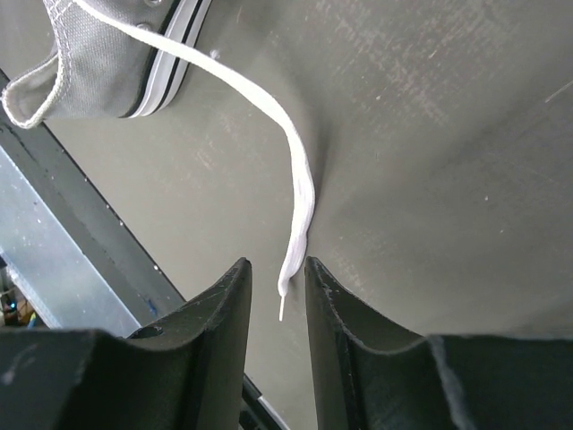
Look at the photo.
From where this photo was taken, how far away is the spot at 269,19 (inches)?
6in
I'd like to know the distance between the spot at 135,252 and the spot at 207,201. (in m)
0.14m
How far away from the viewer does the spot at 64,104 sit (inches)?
7in
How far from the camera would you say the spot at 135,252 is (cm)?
34cm
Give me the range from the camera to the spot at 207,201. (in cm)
24cm
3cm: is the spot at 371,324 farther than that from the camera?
yes
